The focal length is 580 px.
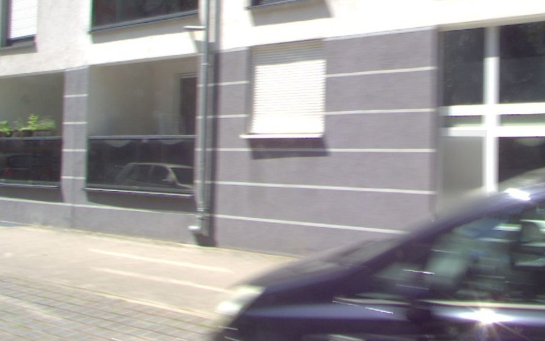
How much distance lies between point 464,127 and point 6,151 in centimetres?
1032

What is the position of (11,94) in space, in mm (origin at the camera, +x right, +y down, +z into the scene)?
(-5977, -1726, 14448)

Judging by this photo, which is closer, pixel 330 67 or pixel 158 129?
pixel 330 67

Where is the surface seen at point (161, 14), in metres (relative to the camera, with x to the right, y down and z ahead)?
(-1.89, -2.59, 10.32)

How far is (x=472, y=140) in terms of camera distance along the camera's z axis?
6976 mm

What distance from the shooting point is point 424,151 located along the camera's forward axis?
7.23 metres

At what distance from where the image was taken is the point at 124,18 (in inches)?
476

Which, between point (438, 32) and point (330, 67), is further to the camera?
point (330, 67)

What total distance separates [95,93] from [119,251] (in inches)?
152

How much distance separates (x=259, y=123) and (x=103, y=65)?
4.30 m

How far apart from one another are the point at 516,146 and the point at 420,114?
5.80ft

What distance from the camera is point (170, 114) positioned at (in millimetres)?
12396

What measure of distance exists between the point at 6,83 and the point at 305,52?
880cm

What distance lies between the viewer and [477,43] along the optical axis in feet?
28.6

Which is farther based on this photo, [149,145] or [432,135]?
[149,145]

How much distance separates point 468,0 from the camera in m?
6.84

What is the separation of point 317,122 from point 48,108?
915 cm

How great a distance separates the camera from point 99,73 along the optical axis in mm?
11748

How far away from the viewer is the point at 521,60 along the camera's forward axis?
419 inches

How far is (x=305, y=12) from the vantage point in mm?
8419

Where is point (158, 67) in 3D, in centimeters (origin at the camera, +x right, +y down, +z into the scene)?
(-236, -211, 1269)

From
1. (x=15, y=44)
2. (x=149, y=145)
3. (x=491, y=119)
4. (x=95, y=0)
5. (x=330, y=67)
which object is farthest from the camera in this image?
(x=15, y=44)

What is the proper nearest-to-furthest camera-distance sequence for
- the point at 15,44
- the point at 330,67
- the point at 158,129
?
1. the point at 330,67
2. the point at 158,129
3. the point at 15,44
